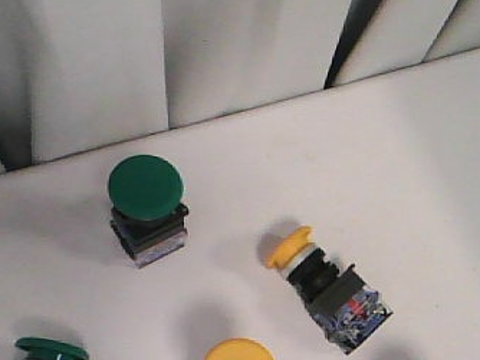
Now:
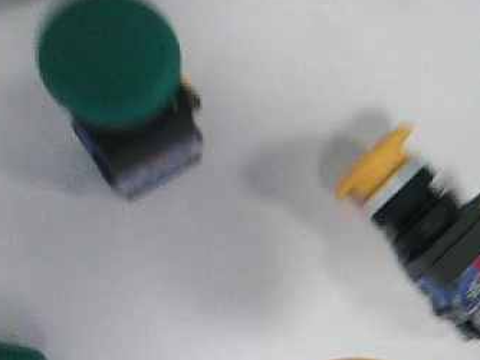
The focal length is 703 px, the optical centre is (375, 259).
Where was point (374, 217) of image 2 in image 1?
[288, 278]
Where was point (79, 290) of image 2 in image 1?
[107, 321]
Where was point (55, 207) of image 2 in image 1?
[94, 272]
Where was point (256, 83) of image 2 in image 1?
[219, 202]
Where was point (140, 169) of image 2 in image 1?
[149, 250]
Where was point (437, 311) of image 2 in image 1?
[328, 335]
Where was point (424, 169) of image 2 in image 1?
[317, 250]
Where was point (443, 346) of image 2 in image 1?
[331, 359]
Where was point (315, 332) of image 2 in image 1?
hidden
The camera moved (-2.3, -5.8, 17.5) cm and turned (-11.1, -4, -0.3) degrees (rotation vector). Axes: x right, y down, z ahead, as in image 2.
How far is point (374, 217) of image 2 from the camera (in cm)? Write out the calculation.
Match in image 1: (288, 278)
Lens distortion: small
Without the rotation = (288, 278) rotated by (11.1, 4, 0.3) degrees = (337, 141)
Parallax in y = 141 − 217 = -76 px
Pixels from centre = 141 − 259 = -118 px
Depth = (focal length × move down − pixels from centre × move ahead) ÷ parallax = (703 × (-5.8) − (-118) × 17.5) ÷ (-76) = (-4077.4 − (-2065)) ÷ (-76) = -2012.4 ÷ (-76) = 26.5 cm
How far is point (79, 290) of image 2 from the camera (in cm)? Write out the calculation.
Match in image 1: (107, 321)
Lens distortion: small
Without the rotation = (107, 321) rotated by (11.1, 4, 0.3) degrees = (162, 183)
Parallax in y = 183 − 290 = -107 px
Pixels from centre = 183 − 259 = -76 px
Depth = (focal length × move down − pixels from centre × move ahead) ÷ parallax = (703 × (-5.8) − (-76) × 17.5) ÷ (-107) = (-4077.4 − (-1330)) ÷ (-107) = -2747.4 ÷ (-107) = 25.7 cm
